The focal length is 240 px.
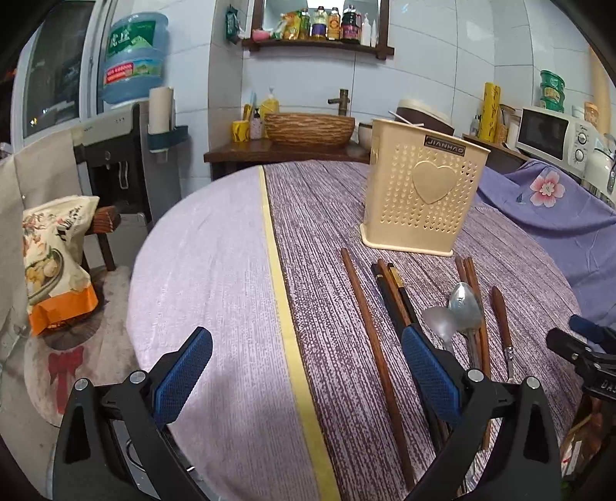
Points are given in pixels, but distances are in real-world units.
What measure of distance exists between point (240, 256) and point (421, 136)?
236 mm

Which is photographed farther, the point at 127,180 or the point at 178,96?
the point at 178,96

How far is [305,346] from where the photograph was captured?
0.170 metres

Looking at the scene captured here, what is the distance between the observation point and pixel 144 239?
756 millimetres

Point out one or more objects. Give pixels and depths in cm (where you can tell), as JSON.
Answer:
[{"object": "cream perforated utensil holder", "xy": [419, 192], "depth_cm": 23.8}, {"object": "snack bag", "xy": [53, 254]}]

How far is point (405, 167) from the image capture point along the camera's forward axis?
22.4cm

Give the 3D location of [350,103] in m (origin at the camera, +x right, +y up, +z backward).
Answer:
(0.224, 0.818, -1.030)

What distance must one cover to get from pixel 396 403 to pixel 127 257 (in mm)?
1075

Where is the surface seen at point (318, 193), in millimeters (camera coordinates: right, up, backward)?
(20, 122, -430)

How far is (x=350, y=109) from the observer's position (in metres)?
1.050

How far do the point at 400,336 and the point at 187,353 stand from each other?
0.524ft

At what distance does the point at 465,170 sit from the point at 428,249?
116mm

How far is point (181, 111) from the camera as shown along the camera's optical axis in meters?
0.732

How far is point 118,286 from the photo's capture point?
335 millimetres

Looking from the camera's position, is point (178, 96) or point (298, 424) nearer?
point (298, 424)

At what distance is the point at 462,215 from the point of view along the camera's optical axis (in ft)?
0.815

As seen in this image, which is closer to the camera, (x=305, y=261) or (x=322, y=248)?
(x=305, y=261)

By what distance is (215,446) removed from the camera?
101mm
